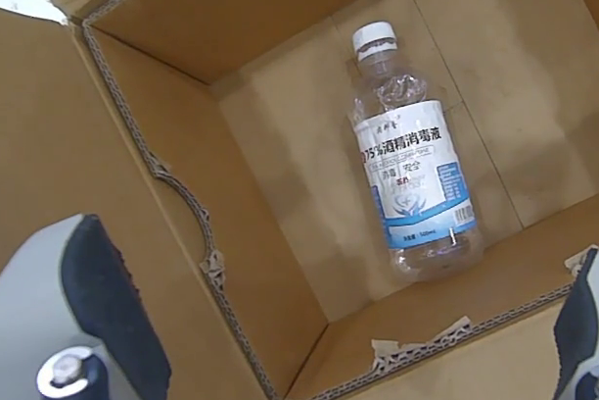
The range from the camera to the bottle at (412, 170) is 30.9 cm.
At its longest, the bottle at (412, 170) measures roughly 18.1 cm.
The width of the bottle at (412, 170) is 6.2 cm.
